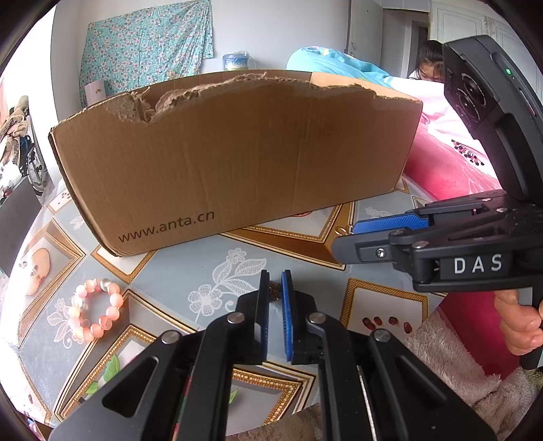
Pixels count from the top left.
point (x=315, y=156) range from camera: 142 mm
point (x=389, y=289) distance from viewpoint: 127 mm
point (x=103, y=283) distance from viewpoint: 111 mm
